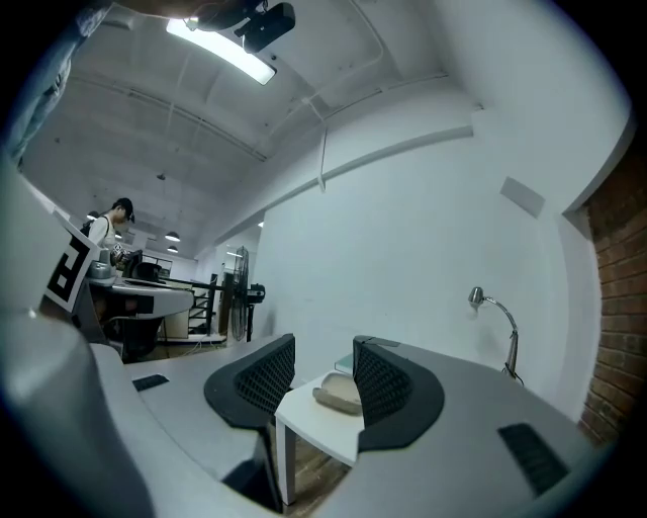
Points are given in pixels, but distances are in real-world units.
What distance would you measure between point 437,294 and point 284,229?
1.402 m

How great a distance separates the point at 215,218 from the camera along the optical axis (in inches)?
156.87

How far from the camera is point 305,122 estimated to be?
1.697 metres

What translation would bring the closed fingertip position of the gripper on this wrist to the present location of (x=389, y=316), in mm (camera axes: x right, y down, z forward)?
(350, 242, 634)

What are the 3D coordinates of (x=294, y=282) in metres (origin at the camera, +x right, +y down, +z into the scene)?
(-0.247, 0.190, 1.250)

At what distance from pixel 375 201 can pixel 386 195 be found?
8.3 cm

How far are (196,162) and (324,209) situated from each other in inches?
136.84

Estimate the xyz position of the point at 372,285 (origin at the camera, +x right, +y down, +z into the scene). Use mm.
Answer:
(274, 147, 841)

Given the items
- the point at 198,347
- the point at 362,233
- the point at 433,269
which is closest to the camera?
the point at 433,269

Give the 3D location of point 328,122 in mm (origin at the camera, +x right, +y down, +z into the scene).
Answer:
(44, -1639, 1463)

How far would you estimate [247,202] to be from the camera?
2368 mm

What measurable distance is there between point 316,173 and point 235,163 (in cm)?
251.6

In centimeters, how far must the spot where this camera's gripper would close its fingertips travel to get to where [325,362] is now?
100.7

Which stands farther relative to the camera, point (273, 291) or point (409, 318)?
point (273, 291)

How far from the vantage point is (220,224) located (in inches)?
129.78

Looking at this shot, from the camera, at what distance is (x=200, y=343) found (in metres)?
1.872

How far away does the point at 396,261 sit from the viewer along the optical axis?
788 millimetres

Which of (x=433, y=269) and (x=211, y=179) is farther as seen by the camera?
(x=211, y=179)

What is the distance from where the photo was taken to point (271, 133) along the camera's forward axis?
73.71 inches

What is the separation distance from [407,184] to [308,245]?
849mm

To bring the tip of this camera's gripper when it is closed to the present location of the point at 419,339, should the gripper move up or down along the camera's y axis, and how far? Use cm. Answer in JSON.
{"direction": "down", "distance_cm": 32.9}

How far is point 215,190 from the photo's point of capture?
11.007 feet

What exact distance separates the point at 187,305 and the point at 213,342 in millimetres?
2864

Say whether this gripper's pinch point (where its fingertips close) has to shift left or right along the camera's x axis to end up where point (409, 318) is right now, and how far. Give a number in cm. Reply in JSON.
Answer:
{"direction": "right", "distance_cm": 43.2}

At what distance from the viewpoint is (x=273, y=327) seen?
1.301 m

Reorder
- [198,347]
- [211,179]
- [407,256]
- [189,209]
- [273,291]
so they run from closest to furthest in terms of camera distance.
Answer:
1. [407,256]
2. [273,291]
3. [198,347]
4. [211,179]
5. [189,209]

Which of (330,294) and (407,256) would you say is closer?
(407,256)
